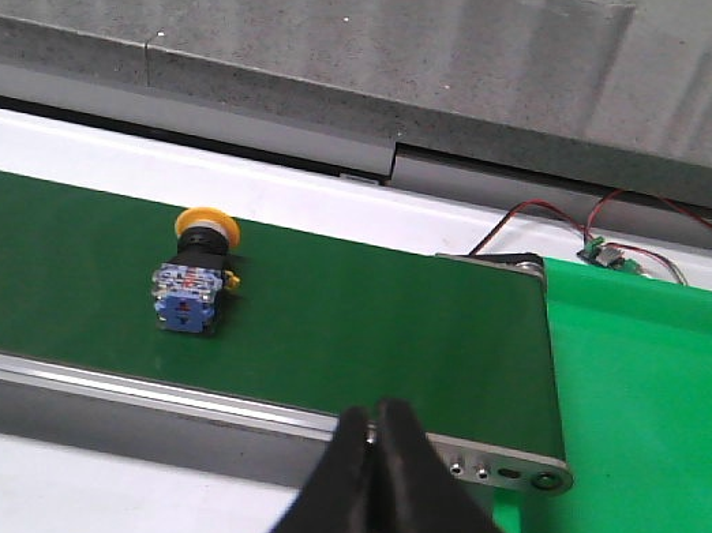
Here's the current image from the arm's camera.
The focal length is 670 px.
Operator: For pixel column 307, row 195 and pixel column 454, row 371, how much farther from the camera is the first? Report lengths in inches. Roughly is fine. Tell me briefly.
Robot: 9 inches behind.
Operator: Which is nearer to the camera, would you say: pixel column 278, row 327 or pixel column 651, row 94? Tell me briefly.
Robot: The closer one is pixel column 278, row 327.
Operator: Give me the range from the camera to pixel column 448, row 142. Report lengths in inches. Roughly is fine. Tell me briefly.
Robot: Estimated at 23 inches.
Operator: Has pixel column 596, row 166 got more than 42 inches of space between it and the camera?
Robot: Nope.
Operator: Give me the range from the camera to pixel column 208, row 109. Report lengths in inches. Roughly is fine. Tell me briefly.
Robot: Looks like 24 inches.
